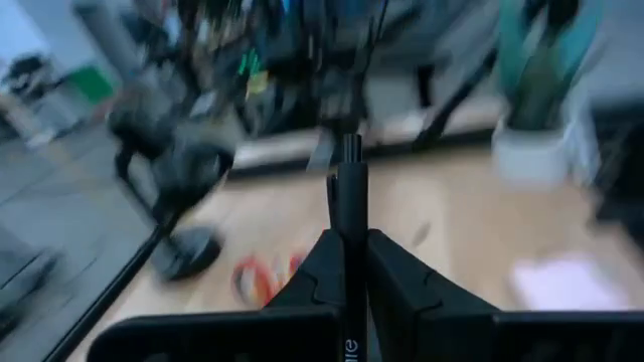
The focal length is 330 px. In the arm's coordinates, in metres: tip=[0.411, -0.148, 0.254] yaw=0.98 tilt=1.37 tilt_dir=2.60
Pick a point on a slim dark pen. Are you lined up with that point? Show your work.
Slim dark pen: at (350, 231)
Where the gripper would land if it went straight down: (354, 241)
Error right in the picture ≈ 0.000 m
Error up in the picture ≈ -0.006 m (measured parallel to the ground, though from here the point appears above the landing spot)
Picture right, in the arm's axes = (cos(yaw), sin(yaw)) = (cos(0.98), sin(0.98)) = (0.557, 0.830)
Picture up, in the arm's axes = (-sin(yaw), cos(yaw)) = (-0.830, 0.557)
Move = error right × picture right + error up × picture up = 0.000 × (0.557, 0.830) + (-0.006) × (-0.830, 0.557) = (0.005, -0.003) m
Goal = tip + move = (0.411, -0.148) + (0.005, -0.003) = (0.416, -0.151) m
Distance to move = √(0.005² + (-0.003)²) = 0.006 m
Lined up (within 0.02 m)? 0.006 < 0.02, so yes
